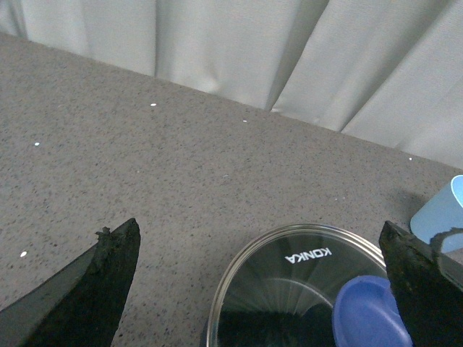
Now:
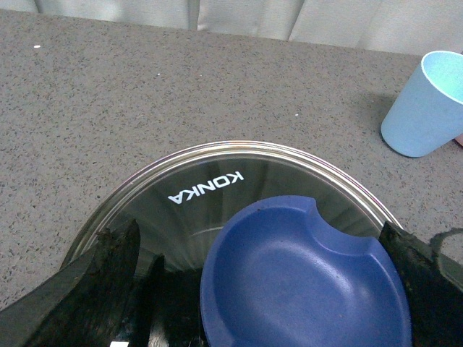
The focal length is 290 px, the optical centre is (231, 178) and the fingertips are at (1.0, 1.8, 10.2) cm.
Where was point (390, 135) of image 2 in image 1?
[417, 230]
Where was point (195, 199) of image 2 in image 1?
[302, 262]
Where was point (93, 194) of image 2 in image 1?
[188, 232]
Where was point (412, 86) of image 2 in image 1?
[442, 199]
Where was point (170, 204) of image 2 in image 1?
[286, 262]
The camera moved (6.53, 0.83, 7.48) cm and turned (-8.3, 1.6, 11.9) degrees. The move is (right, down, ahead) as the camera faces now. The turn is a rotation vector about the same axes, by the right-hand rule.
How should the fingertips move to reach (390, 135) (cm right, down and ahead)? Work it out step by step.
Match in image 1: (417, 230)
Lens distortion: small, but the parallax is too slight for a reliable depth
Estimated depth ≈ 29.8 cm
Right of the camera ≈ 16.5 cm
Down from the camera ≈ -4.5 cm
Offset = (right, down, depth) − fingertips = (16.5, -4.5, 29.8) − (1.0, 1.8, 10.2) = (15.5, -6.3, 19.6) cm
Would the fingertips close on that exact spot? no
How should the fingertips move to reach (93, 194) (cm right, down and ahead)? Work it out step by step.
Match in image 1: (188, 232)
Lens distortion: small
Corrected for the turn = (188, 232) rotated by (8.3, -1.6, -11.9) degrees = (188, 198)
Parallax in x = 188 − 93 = 95 px
Pixels from centre = 188 − 231 = -43 px
Depth = (focal length × move right − pixels from centre × move ahead) ÷ parallax = (290 × 6.53 − (-43) × 7.48) ÷ 95 = (1893.7 − (-321.64)) ÷ 95 = 2215.34 ÷ 95 = 23.3 cm
Right of the camera = (x − centre x) × depth ÷ focal length = (93 − 231) × 23.3 ÷ 290 = -11.1 cm
Down from the camera = (y − centre y) × depth ÷ focal length = (194 − 178) × 23.3 ÷ 290 = 1.3 cm
Offset = (right, down, depth) − fingertips = (-11.1, 1.3, 23.3) − (1.0, 1.8, 10.2) = (-12.1, -0.5, 13.1) cm
Would the fingertips close on that exact spot? no
